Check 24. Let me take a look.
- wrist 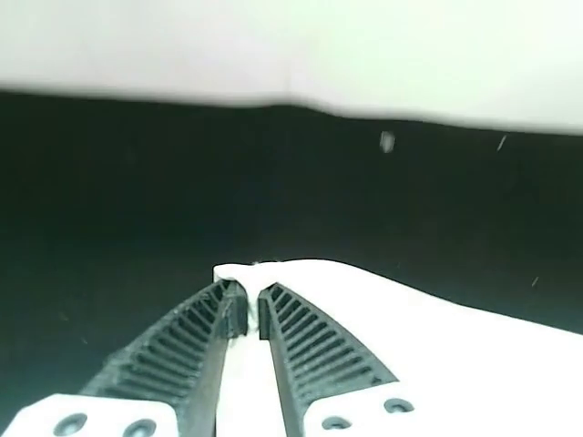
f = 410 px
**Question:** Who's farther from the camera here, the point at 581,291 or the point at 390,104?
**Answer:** point at 390,104

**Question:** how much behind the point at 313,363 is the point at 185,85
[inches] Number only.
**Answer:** 5

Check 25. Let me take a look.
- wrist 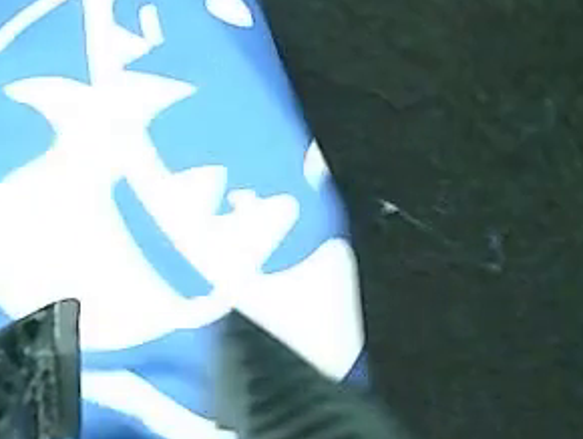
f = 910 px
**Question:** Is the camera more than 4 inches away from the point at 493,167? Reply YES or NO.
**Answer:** YES.

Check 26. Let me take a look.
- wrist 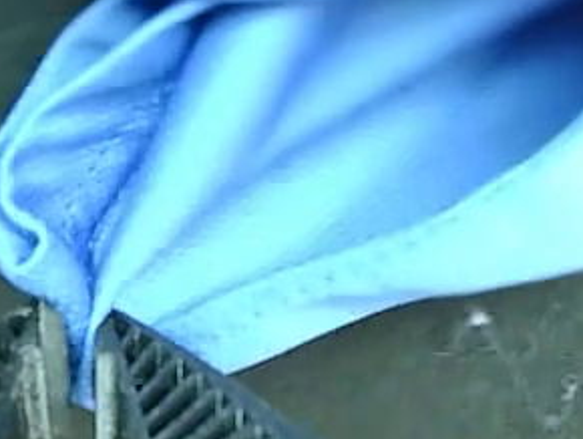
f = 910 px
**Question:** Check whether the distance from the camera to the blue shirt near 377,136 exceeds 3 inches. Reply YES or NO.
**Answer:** YES.

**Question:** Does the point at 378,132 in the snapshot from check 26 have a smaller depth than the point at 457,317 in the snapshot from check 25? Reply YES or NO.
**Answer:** YES.

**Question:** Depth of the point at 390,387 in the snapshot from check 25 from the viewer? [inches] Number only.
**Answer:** 10

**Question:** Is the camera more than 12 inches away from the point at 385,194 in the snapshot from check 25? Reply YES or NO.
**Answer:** NO.

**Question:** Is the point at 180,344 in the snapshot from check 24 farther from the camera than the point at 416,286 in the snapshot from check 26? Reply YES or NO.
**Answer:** NO.

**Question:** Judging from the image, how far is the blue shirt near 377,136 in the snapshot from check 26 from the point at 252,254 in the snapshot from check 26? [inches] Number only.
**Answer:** 1

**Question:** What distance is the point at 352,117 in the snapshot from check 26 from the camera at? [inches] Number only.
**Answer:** 5

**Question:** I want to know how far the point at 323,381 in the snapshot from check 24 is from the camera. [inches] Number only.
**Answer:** 3

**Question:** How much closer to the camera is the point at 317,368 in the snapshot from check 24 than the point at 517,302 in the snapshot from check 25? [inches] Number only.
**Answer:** 6

